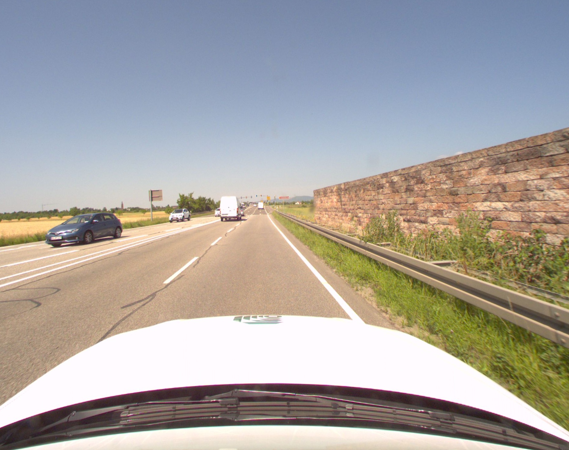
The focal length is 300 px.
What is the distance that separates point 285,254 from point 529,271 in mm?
6023

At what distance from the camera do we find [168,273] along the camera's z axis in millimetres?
6850

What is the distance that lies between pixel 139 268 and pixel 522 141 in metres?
8.13

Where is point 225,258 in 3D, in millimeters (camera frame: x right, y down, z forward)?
(-1787, 967, 8797)

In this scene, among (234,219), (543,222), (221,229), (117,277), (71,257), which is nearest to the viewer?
(543,222)

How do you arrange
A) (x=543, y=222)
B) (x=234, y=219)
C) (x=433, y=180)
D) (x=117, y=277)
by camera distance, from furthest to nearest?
(x=234, y=219) → (x=433, y=180) → (x=117, y=277) → (x=543, y=222)

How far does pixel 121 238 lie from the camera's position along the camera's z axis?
51.9 ft

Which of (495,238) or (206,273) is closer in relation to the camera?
(495,238)

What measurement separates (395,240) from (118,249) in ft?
32.5

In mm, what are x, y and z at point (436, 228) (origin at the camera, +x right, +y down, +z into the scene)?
(2860, 41, 6041)

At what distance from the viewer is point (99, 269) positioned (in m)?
7.26

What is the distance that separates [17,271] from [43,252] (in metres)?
4.59

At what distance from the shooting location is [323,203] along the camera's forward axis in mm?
16022

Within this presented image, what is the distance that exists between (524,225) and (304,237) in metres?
8.88

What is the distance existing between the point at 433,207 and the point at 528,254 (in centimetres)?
239

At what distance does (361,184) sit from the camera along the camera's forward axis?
10.9 metres

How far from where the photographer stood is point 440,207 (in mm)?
6835

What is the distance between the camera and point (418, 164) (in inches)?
293

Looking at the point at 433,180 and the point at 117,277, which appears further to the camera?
the point at 433,180

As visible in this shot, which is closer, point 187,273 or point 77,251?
point 187,273

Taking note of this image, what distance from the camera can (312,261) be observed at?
8.19 metres

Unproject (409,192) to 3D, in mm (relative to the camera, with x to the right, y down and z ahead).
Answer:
(3132, -857, 7950)

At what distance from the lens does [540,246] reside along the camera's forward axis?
4.59 m
